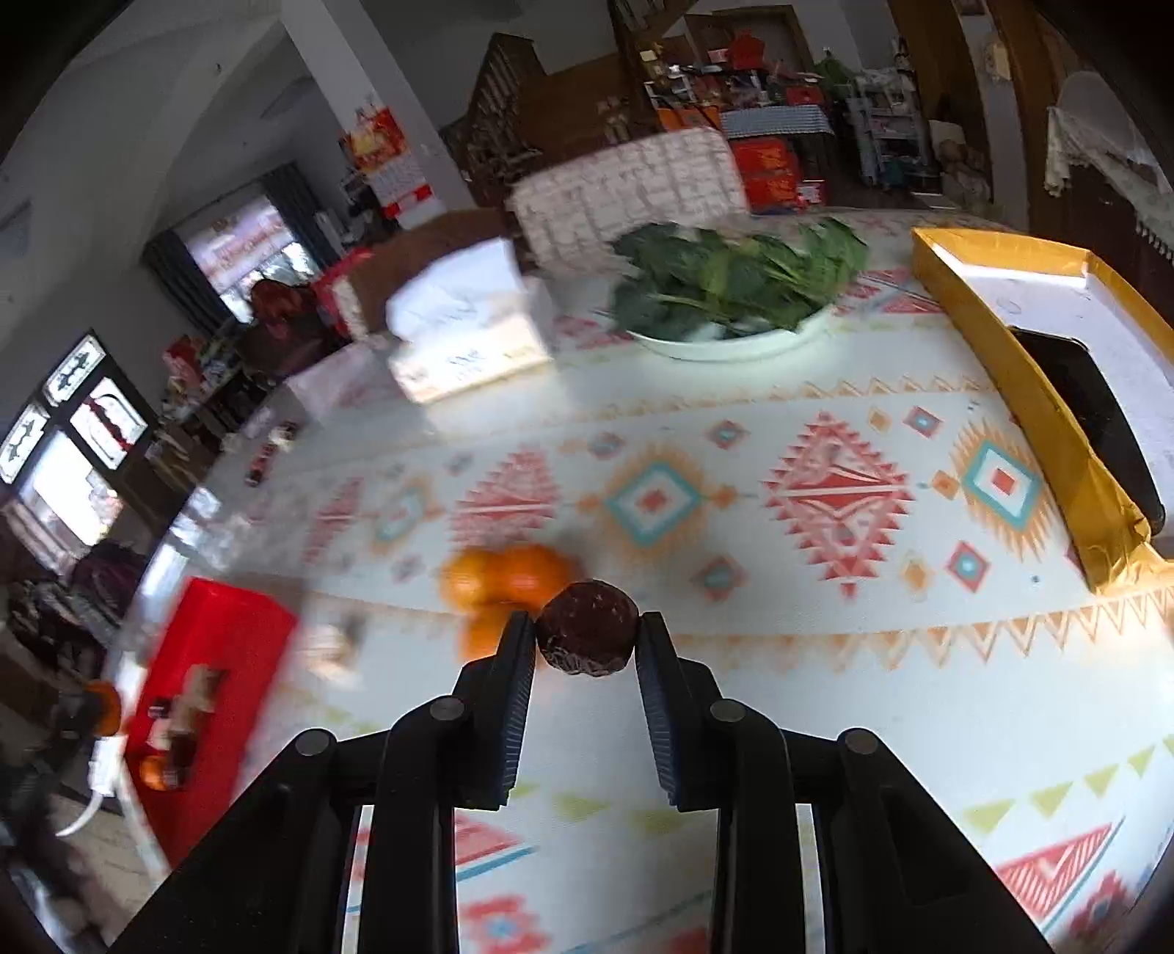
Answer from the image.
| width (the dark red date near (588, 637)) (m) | 0.026 |
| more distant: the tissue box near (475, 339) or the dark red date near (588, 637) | tissue box |
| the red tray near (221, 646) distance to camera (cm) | 28.9 |
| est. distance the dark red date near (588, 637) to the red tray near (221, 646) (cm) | 37.7 |
